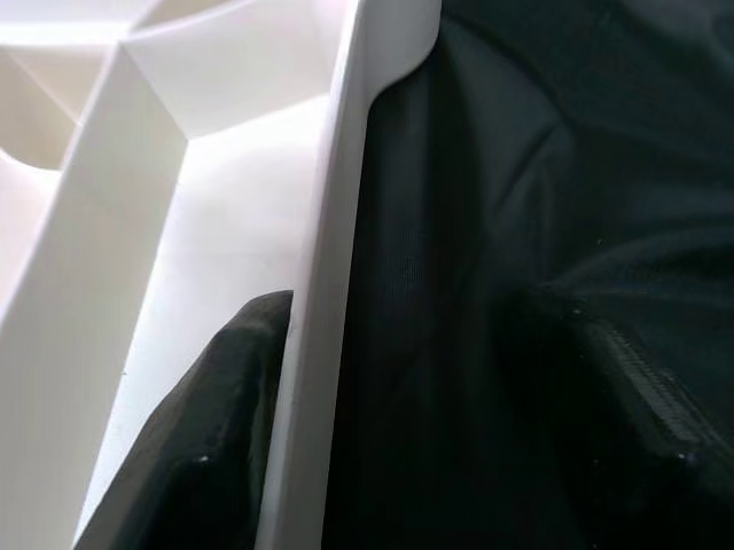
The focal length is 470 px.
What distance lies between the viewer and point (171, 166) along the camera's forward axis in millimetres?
161

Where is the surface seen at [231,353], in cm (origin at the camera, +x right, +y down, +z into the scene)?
(-2.1, 1.1, 6.8)

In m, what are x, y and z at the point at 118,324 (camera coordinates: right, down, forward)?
(-0.073, 0.014, 0.132)

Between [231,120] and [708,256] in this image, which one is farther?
[231,120]

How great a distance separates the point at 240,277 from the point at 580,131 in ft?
0.344

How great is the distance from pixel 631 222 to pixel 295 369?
0.086 meters

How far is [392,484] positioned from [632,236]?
0.077 meters

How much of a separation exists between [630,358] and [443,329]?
4.4cm

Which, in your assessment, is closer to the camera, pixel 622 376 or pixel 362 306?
pixel 622 376

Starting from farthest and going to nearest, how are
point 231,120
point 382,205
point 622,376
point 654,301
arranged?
1. point 231,120
2. point 382,205
3. point 654,301
4. point 622,376

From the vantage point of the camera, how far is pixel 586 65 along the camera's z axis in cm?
13.8

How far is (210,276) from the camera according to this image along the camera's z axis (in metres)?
0.141

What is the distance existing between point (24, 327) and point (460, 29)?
0.497 feet

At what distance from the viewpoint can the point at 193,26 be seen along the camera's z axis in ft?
0.462

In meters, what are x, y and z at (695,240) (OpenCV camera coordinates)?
(0.073, -0.008, 0.103)

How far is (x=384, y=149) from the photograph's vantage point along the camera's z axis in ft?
0.446

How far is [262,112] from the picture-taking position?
6.32 inches

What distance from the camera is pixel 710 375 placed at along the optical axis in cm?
8.3

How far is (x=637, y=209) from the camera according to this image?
0.360 ft

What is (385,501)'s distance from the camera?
0.089 m

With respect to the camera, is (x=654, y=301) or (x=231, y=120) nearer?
(x=654, y=301)

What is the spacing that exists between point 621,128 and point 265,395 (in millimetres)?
117

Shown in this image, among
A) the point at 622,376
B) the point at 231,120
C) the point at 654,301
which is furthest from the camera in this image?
the point at 231,120
